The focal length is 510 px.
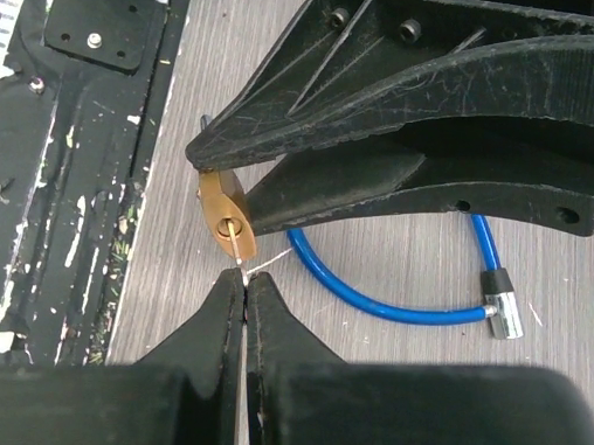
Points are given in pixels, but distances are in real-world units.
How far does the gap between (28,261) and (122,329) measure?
0.253 feet

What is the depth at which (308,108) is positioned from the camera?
16.0 cm

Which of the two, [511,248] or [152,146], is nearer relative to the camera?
[152,146]

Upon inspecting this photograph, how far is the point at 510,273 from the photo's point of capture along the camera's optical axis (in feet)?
1.607

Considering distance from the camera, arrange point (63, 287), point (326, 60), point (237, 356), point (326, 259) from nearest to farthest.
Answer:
point (237, 356) < point (326, 60) < point (63, 287) < point (326, 259)

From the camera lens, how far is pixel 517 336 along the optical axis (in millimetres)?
451

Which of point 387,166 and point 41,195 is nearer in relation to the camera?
point 387,166

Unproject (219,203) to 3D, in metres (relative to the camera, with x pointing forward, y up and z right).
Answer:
(0.165, 0.006, -0.026)

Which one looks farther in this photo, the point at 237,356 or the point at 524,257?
the point at 524,257

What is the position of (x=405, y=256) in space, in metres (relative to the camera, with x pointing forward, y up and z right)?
(0.444, -0.029, 0.092)

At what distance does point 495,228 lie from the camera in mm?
493

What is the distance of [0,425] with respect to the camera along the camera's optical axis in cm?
3.1

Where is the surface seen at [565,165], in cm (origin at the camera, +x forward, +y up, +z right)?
(15.9, 1.7, 8.0)

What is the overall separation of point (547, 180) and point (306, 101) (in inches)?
3.01

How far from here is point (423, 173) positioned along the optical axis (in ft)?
0.570

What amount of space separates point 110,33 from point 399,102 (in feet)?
0.973

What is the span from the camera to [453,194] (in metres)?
0.171

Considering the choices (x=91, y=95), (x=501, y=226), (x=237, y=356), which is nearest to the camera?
(x=237, y=356)

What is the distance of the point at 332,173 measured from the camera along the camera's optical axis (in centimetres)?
18.5

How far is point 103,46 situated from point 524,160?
31.1 centimetres

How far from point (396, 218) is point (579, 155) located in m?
0.291

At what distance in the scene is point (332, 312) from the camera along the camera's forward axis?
40.6 centimetres

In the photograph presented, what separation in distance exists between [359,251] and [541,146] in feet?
0.881
